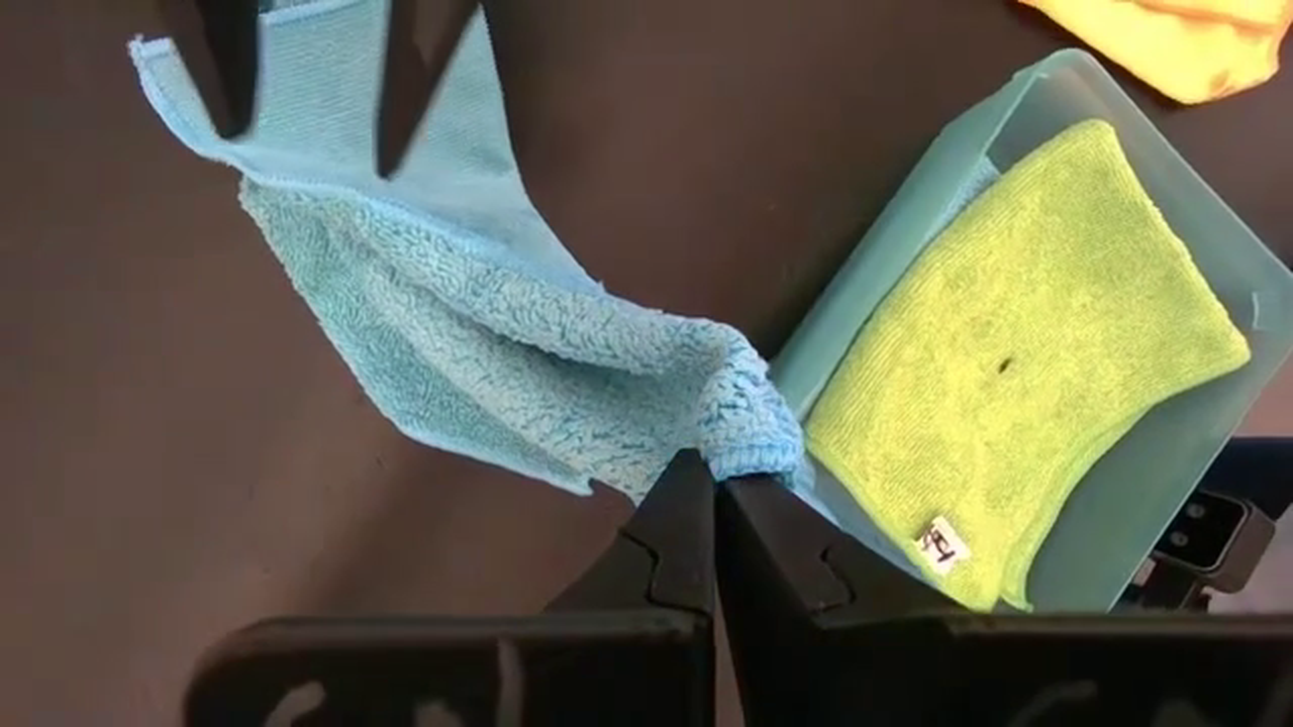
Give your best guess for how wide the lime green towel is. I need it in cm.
19.0

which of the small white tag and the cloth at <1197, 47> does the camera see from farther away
cloth

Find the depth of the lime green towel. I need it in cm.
31.2

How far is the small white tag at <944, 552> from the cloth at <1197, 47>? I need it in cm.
30.7

